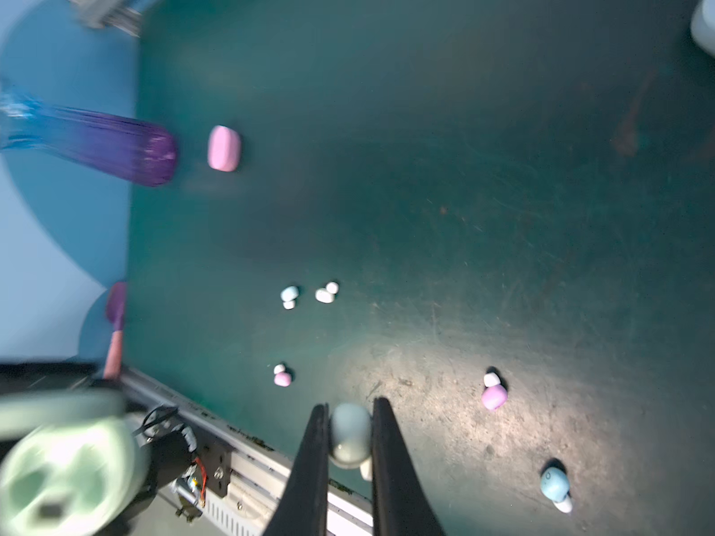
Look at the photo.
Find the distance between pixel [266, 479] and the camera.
Approx. 40.6 cm.
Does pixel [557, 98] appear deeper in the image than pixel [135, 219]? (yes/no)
No.
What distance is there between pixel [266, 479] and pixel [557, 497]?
Approx. 33.1 cm.
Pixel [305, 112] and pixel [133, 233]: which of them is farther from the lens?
Pixel [133, 233].
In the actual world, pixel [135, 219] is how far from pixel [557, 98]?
Approx. 71.9 cm.
